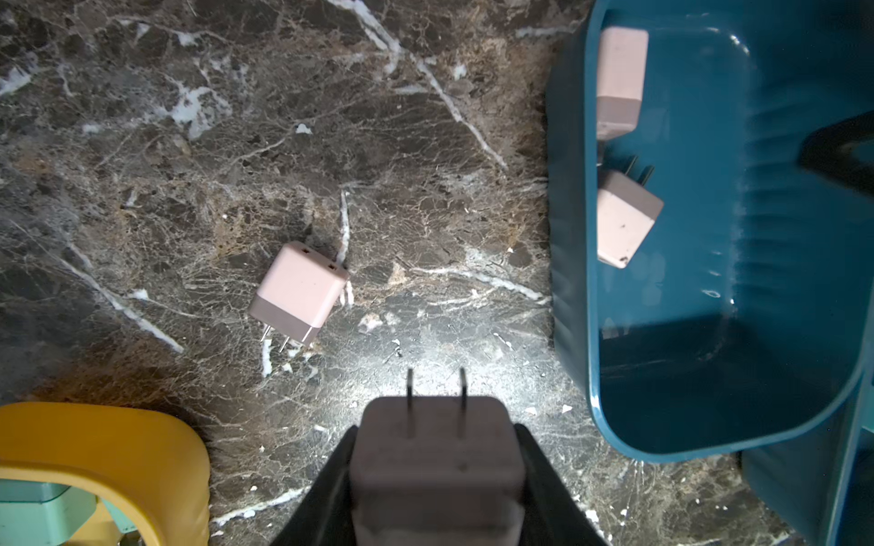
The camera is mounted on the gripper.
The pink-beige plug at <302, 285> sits 17.6 cm from the camera.
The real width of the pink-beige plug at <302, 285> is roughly 4.0 cm.
